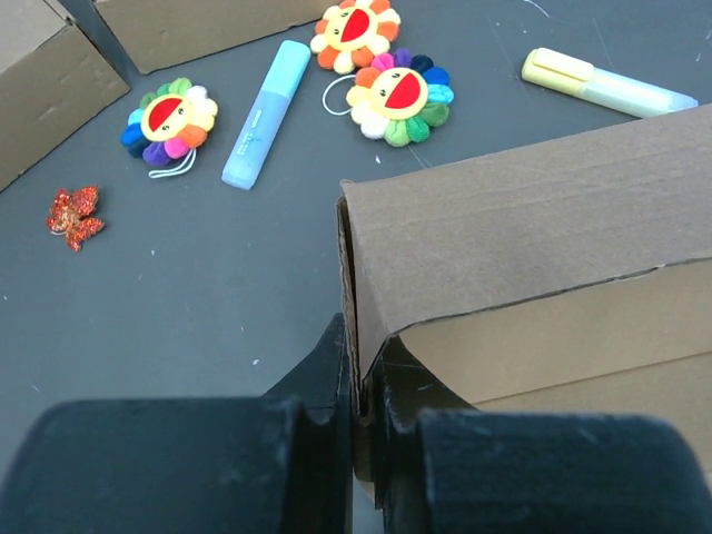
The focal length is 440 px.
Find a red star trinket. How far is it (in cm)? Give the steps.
Location: (70, 210)
Endpoints: (71, 192), (78, 251)
Span in pixels = √((78 − 71)² + (251 − 192)²) = 59 px
Physical span ≈ 4.2 cm
Depth = focal length × physical span ÷ span in pixels = 440 × 4.2 ÷ 59 = 31.3 cm
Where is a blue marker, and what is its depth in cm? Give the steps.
Location: (273, 100)
Endpoints: (251, 108), (282, 121)
Span in pixels = √((282 − 251)² + (121 − 108)²) = 34 px
Physical span ≈ 2.3 cm
Depth = focal length × physical span ÷ span in pixels = 440 × 2.3 ÷ 34 = 29.8 cm
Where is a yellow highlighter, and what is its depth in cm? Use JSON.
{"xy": [562, 72], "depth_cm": 30.2}
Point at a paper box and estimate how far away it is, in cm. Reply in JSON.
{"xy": [540, 273], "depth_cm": 9.5}
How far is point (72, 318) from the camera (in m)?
0.29
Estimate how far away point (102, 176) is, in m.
0.32
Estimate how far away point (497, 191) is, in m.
0.12
